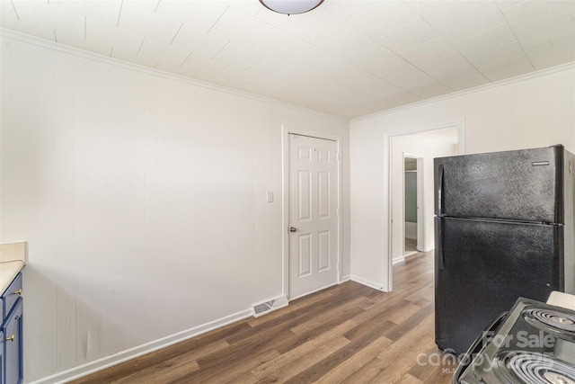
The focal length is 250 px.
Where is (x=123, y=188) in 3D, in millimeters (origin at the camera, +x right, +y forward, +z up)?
(-1335, 2049, 29)

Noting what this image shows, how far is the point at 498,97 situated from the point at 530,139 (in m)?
0.50

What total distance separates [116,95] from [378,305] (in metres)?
3.41

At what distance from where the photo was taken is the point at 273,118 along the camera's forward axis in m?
2.96

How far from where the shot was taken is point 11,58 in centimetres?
166

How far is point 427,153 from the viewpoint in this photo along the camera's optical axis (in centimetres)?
532

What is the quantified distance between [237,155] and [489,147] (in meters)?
2.52

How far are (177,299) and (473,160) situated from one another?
274 cm

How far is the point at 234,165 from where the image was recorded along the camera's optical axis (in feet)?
8.63

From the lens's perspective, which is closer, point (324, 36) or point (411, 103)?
point (324, 36)

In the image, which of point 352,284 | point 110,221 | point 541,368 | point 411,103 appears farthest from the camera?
point 352,284

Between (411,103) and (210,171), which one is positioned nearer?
(210,171)

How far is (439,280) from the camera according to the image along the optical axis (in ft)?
6.89

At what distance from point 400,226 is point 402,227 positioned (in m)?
0.11

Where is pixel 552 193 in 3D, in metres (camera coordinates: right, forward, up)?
(1.67, 1.58, -0.01)

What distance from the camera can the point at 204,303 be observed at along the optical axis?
246cm

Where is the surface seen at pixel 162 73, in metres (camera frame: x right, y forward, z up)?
(-1.10, 2.20, 1.04)

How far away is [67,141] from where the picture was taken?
6.04 feet

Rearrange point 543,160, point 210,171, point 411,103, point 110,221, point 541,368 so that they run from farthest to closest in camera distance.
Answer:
1. point 411,103
2. point 210,171
3. point 110,221
4. point 543,160
5. point 541,368

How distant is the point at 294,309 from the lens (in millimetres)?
2930

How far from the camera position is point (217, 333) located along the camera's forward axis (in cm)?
245

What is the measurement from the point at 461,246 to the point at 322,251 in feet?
5.94

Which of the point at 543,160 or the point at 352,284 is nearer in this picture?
the point at 543,160
